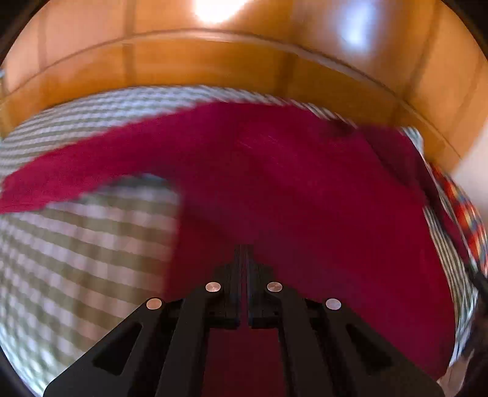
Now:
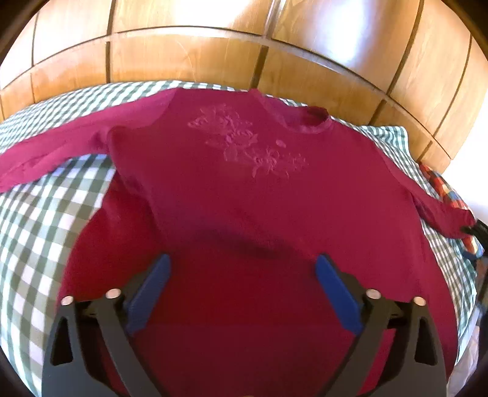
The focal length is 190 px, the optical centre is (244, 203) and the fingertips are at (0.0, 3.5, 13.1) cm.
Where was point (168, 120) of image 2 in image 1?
[214, 139]
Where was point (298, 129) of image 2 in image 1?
[329, 143]
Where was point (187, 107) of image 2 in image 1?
[227, 122]
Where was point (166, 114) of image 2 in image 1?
[209, 132]
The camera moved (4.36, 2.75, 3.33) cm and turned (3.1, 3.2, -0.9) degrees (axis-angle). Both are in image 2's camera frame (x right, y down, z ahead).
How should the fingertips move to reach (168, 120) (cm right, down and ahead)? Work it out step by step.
In image 1: (214, 139)
Lens distortion: too large to triangulate
Depth ≈ 20.4 cm
Right of the camera ≈ -9.4 cm
Down from the camera ≈ -10.2 cm
From the fingertips = (right, down, depth) - fingertips = (-9.4, -10.2, 20.4) - (0.0, 3.5, 13.1) = (-9.4, -13.7, 7.3) cm
Between the fingers? no
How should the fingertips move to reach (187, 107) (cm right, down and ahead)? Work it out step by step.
In image 1: (227, 122)
Lens distortion: too large to triangulate
Depth ≈ 23.2 cm
Right of the camera ≈ -8.1 cm
Down from the camera ≈ -13.5 cm
From the fingertips = (right, down, depth) - fingertips = (-8.1, -13.5, 23.2) - (0.0, 3.5, 13.1) = (-8.1, -17.0, 10.1) cm
Between the fingers? no
